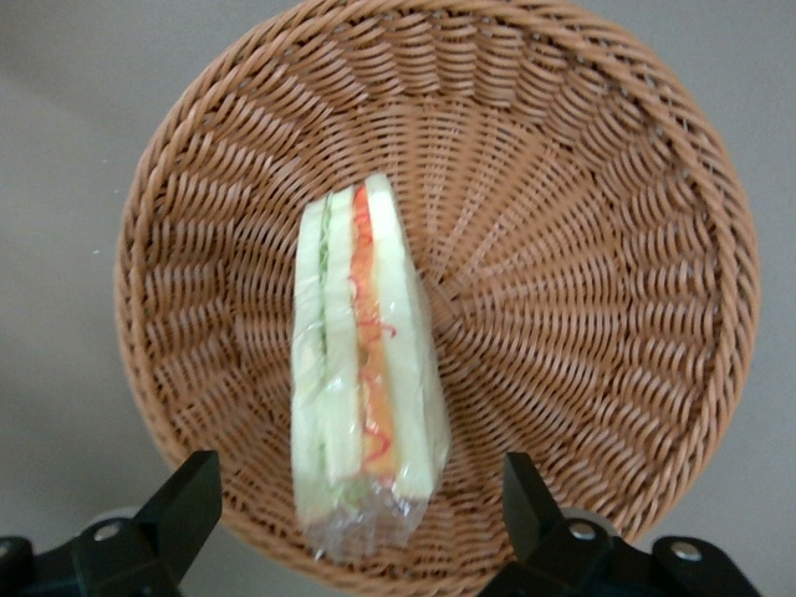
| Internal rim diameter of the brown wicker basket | 271mm |
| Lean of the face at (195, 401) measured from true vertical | 32° |
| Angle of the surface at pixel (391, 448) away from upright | 54° |
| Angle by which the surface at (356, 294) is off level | 38° |
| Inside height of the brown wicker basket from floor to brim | 45mm |
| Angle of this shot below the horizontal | 79° |
